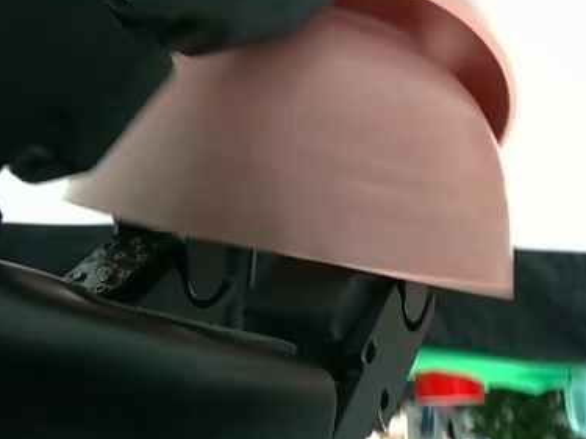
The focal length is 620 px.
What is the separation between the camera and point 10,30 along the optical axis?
2.86 inches

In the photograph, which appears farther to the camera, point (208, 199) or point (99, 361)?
point (208, 199)

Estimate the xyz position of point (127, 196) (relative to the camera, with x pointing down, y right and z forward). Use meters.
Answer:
(-0.004, -0.031, 0.118)

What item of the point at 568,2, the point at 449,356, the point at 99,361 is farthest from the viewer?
the point at 449,356

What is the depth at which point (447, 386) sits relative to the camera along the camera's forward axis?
826mm

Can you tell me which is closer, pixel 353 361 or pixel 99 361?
pixel 99 361

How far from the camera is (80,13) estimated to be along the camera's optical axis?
0.257ft

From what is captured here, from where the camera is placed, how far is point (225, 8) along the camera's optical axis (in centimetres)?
9.6

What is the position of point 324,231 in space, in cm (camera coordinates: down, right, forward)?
(0.2, 0.6, 11.0)

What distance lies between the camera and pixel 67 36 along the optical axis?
77 millimetres

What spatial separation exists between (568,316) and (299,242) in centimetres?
80.3

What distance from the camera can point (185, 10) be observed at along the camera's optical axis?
0.294ft

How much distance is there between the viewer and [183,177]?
0.114 metres

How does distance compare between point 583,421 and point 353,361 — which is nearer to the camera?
point 353,361

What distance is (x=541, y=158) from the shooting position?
1.242ft

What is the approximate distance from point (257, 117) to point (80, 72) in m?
0.041

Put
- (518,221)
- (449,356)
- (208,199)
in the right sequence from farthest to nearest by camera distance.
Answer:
(449,356) → (518,221) → (208,199)

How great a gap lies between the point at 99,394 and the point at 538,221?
504 millimetres

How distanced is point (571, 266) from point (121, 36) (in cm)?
84.1

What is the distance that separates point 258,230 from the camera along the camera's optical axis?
0.357 feet

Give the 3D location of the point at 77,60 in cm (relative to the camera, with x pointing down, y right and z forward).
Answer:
(-2.0, -2.6, 7.8)

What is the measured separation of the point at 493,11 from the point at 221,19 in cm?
17.1
